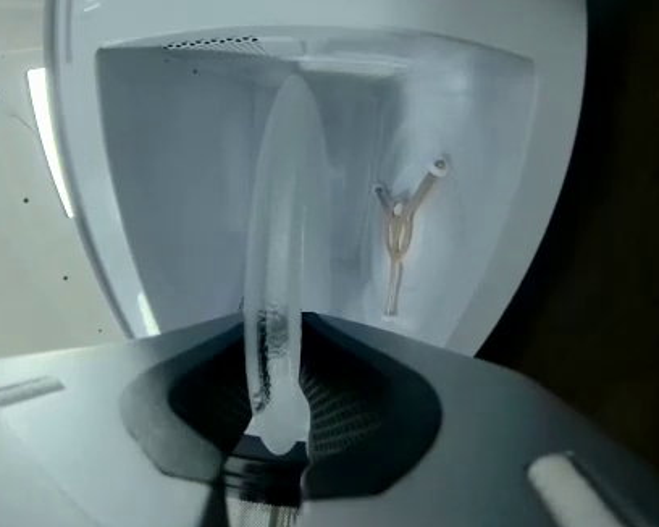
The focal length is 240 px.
| the spot at pixel column 141, row 275 range from camera | 11.2 centimeters |
| depth of the spot at pixel column 152, row 186 | 10.4 centimeters |
| microwave visible | yes |
